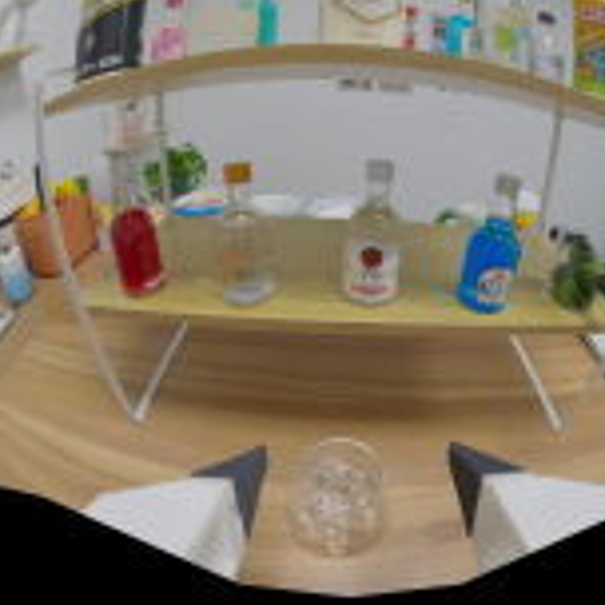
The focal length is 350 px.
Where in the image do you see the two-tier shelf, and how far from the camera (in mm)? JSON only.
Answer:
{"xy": [352, 316], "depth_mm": 235}

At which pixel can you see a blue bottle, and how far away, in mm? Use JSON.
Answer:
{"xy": [491, 256], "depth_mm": 208}

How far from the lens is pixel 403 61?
13.8 centimetres

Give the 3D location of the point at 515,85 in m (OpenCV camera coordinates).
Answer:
(0.110, -0.117, 0.133)

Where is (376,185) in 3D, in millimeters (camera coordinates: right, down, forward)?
(45, -74, 208)

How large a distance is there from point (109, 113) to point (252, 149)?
0.979 metres

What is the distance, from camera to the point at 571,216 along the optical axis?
72.82 inches

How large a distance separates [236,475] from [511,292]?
0.255 metres

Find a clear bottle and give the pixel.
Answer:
(244, 248)

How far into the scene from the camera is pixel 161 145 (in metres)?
0.362

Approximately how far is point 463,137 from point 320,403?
194.5 cm

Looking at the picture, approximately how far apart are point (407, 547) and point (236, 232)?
0.278 metres

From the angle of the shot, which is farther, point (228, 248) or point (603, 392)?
point (603, 392)

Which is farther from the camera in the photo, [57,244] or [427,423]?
[427,423]

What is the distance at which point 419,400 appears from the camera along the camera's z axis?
36.7cm

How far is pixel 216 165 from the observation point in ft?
6.573

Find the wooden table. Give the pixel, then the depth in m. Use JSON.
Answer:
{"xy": [85, 415], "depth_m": 0.345}

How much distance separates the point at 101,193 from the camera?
2.133ft

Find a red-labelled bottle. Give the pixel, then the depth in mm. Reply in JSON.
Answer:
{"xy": [372, 248], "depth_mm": 217}

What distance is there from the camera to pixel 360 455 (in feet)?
0.794

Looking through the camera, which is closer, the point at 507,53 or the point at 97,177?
the point at 507,53

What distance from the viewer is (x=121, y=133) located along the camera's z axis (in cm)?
122.6

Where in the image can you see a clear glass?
(340, 495)
